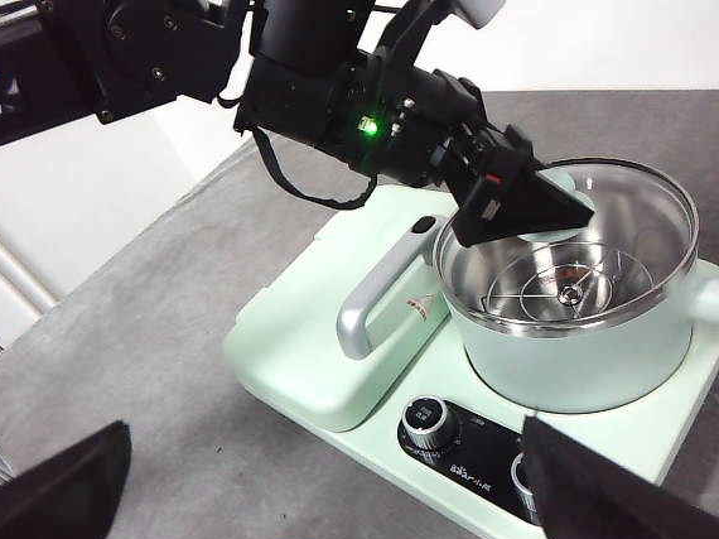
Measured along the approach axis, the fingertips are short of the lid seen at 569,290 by 25.5 centimetres.
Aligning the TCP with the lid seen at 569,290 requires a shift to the right.
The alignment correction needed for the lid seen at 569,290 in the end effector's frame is 16.3 centimetres right and 6.0 centimetres down.
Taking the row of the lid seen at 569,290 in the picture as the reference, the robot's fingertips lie below it.
